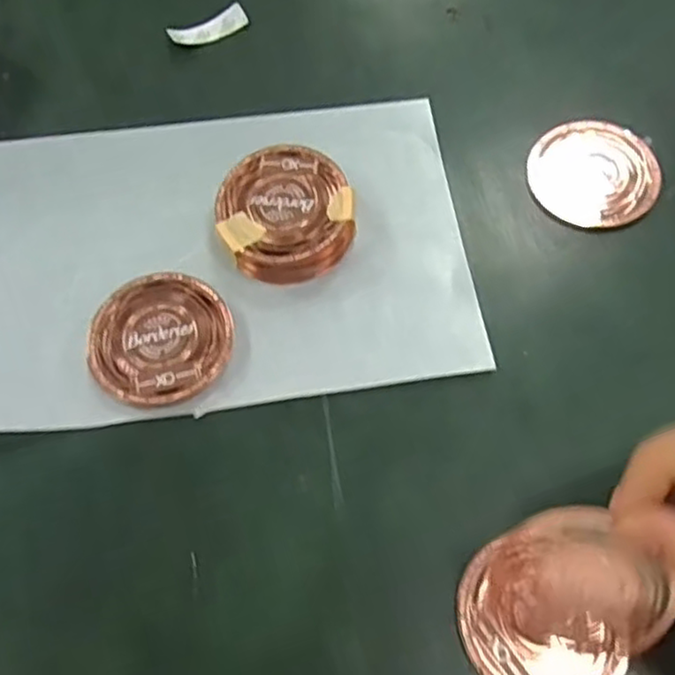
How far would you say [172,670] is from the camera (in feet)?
0.83

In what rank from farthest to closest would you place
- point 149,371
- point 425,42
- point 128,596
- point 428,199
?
1. point 425,42
2. point 428,199
3. point 149,371
4. point 128,596

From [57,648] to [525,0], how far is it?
0.38 metres

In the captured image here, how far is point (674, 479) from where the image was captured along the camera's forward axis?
0.686 feet

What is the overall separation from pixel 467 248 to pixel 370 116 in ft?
0.29

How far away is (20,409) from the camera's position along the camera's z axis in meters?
0.29

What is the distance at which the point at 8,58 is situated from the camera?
0.39m

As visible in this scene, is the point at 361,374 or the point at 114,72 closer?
the point at 361,374

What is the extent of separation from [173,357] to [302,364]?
0.06 meters

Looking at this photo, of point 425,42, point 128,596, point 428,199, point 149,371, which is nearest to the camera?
point 128,596

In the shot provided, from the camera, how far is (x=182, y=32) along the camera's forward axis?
0.38 m

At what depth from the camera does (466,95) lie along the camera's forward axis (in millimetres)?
363

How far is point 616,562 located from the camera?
235 millimetres

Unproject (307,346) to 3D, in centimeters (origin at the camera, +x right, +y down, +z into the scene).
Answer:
(-1.3, 0.4, 30.6)

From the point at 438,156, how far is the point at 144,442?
195 millimetres

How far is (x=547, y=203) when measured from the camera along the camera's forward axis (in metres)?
0.34

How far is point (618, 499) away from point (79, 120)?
30.5 cm

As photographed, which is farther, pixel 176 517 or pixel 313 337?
pixel 313 337

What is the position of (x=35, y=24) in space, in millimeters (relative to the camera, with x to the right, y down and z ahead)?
(-172, -178, 400)

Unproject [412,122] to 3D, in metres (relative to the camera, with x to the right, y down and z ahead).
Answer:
(0.038, -0.109, 0.355)

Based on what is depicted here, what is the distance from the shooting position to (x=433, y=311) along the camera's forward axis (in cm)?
31.2

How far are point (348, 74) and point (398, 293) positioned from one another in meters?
0.13

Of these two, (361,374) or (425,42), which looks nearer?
(361,374)
